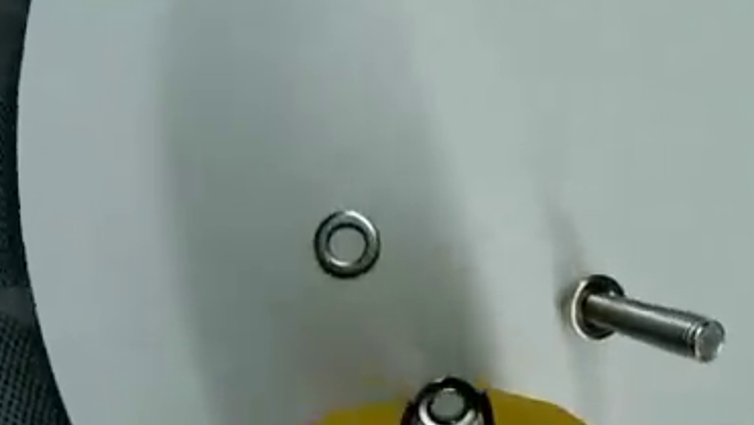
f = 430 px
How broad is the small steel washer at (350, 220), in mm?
about 19mm
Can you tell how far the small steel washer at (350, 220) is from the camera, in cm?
about 12cm
